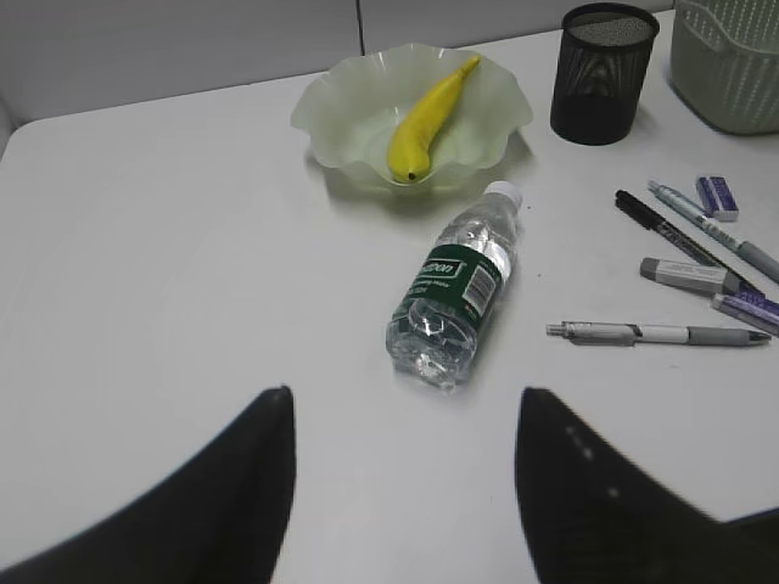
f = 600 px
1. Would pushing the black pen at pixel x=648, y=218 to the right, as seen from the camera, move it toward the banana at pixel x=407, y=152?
no
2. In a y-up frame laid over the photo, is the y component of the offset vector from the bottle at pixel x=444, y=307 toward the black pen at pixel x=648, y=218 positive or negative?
positive
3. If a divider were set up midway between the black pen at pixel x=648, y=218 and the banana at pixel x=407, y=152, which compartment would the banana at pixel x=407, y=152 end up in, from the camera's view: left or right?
left
